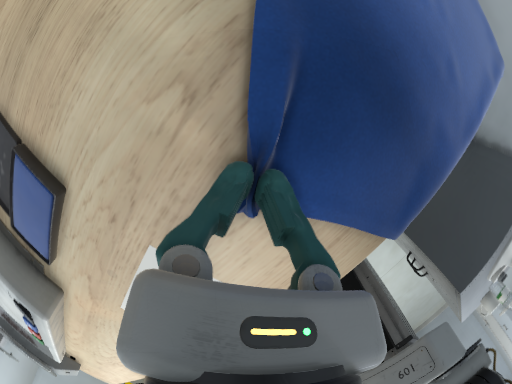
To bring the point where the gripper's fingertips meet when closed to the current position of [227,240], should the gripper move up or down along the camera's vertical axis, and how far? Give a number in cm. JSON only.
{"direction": "down", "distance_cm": 4.2}

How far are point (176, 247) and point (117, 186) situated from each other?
0.093 meters

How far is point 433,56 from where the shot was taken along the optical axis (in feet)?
0.302

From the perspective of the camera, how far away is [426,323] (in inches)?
98.70

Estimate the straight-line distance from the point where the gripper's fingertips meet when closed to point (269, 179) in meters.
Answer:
0.015

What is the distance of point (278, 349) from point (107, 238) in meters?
0.166

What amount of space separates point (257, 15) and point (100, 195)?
15.7cm

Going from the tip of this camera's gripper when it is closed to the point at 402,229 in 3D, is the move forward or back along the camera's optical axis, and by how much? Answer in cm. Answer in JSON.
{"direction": "forward", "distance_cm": 2.7}

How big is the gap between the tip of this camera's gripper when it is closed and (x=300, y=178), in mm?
29

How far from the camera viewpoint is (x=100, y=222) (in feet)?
0.438

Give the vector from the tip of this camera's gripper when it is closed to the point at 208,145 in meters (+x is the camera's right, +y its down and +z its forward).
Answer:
(-0.027, -0.020, -0.005)

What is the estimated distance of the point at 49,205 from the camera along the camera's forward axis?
0.355ft

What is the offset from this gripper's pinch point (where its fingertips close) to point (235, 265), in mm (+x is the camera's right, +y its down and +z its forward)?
(-15, 66, 35)

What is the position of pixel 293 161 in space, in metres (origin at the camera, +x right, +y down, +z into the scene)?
(0.022, -0.018, 0.122)

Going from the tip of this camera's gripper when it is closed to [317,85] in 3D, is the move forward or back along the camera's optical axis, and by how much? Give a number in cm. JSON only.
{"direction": "back", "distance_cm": 1.9}

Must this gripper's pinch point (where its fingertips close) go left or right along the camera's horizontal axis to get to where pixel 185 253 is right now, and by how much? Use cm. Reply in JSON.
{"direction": "left", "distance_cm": 2.3}

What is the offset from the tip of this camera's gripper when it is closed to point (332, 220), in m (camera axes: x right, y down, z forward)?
(0.056, 0.027, 0.017)

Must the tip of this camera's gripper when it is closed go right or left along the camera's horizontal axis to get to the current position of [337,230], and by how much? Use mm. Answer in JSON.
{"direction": "right", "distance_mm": 65}

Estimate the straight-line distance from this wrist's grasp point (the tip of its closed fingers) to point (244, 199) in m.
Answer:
0.013

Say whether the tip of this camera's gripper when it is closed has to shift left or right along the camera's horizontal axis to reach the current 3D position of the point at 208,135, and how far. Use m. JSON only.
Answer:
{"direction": "left", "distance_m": 0.026}
